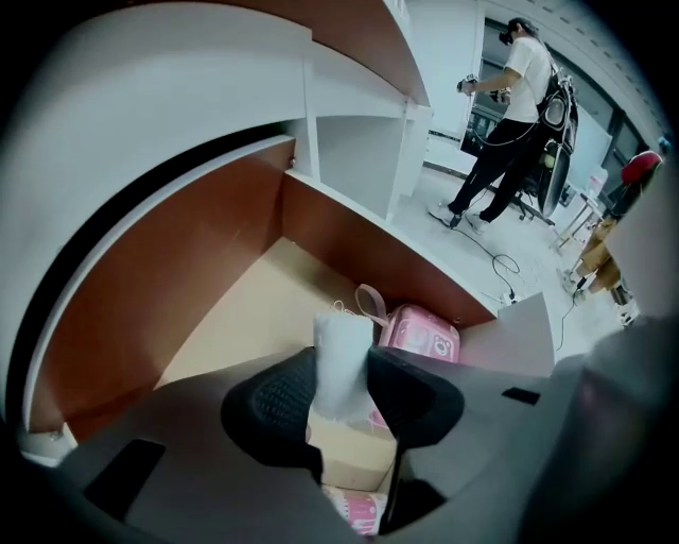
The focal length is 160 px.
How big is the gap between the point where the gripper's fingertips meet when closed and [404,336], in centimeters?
9.6

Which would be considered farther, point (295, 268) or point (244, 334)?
point (295, 268)

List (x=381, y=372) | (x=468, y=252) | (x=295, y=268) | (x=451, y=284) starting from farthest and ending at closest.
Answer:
(x=468, y=252) > (x=295, y=268) > (x=451, y=284) > (x=381, y=372)

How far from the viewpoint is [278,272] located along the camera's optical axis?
236 mm

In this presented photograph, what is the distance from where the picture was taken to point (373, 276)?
0.732 ft

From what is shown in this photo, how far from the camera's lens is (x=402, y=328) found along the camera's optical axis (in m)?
0.178

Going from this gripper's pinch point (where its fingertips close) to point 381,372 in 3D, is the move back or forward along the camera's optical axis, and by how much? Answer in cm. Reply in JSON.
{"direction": "back", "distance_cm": 3.0}

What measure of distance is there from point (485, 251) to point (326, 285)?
1608 millimetres

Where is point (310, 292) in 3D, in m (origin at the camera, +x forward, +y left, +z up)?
(0.240, 0.045, -0.036)

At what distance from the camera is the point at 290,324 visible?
215 millimetres

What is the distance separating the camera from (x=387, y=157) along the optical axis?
562mm

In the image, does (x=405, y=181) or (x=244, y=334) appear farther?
(x=405, y=181)

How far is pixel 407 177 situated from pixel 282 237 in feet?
5.183

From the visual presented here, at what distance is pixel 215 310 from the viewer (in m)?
0.183

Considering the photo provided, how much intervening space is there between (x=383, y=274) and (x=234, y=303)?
20.9 centimetres

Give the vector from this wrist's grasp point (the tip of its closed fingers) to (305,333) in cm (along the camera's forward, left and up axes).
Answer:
(10.7, 5.7, -3.8)

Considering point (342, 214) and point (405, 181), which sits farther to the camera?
point (405, 181)

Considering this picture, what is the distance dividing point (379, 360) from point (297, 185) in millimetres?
191

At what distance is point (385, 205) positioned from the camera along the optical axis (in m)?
0.723

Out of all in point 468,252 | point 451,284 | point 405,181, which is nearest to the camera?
point 451,284

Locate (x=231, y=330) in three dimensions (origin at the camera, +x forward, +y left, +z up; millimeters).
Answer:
(184, 145, -84)

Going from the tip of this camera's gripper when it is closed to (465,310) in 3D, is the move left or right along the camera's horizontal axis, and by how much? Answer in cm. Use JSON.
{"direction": "right", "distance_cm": 15.4}

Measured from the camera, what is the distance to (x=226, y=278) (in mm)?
183

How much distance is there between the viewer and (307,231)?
0.224m

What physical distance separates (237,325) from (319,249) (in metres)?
0.160

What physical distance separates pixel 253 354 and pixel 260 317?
52mm

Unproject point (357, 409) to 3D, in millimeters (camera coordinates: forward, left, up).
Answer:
(91, -12, -98)
